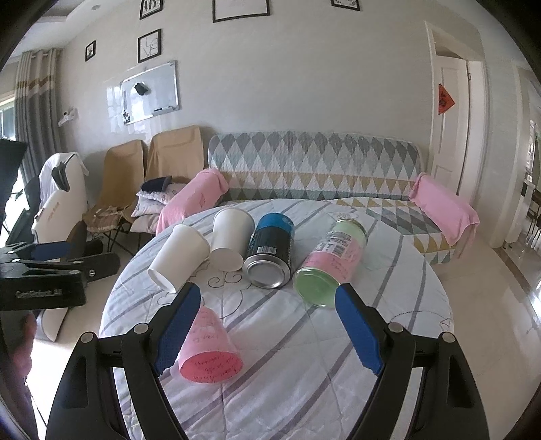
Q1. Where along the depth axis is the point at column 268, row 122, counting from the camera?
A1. About 1.36 m.

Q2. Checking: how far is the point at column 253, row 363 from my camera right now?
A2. About 0.19 m.

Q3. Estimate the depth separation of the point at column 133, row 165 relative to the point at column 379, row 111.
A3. About 0.25 m.

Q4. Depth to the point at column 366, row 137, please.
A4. About 1.28 m.

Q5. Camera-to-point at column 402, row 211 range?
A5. About 1.16 m.

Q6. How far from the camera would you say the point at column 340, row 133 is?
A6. About 1.32 m.

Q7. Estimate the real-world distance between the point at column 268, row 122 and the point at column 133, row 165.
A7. About 1.19 m.

